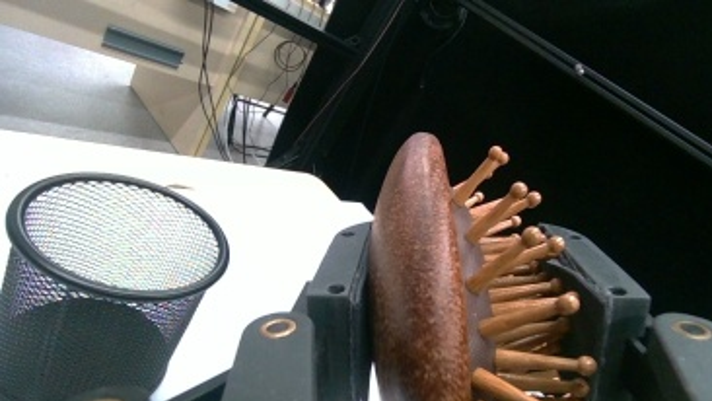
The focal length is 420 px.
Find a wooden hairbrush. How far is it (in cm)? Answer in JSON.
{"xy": [493, 364], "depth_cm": 8.5}
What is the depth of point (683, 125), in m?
1.002
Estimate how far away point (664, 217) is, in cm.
105.1
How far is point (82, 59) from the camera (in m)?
1.729
